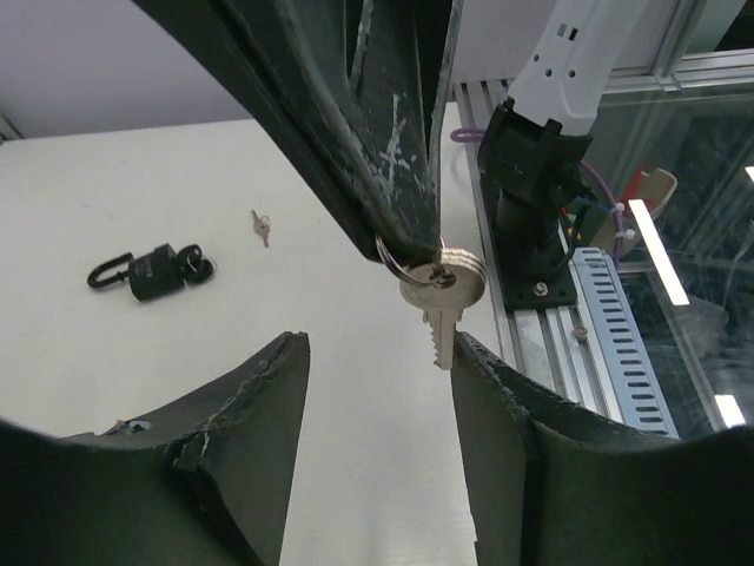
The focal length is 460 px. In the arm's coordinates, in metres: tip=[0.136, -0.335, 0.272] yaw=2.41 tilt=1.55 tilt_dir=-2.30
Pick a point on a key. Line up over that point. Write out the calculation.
Key: at (443, 305)
Going straight down, the gripper lands at: (377, 343)
Error right in the picture: about 0.020 m
Error up in the picture: about -0.015 m (measured parallel to the ground, though from here the point appears above the landing spot)
Picture right, in the arm's axes = (cos(yaw), sin(yaw)) = (cos(2.41), sin(2.41)) = (-0.744, 0.668)
Picture up, in the arm's axes = (-sin(yaw), cos(yaw)) = (-0.668, -0.744)
Move = error right * picture right + error up * picture up = 0.020 * (-0.744, 0.668) + (-0.015) * (-0.668, -0.744) = (-0.005, 0.025) m
New position = tip + move = (0.136, -0.335) + (-0.005, 0.025) = (0.131, -0.310) m
Distance to move = sqrt((-0.005)^2 + 0.025^2) = 0.025 m
Lined up to begin with (within 0.02 m)? 0.025 >= 0.02, so no
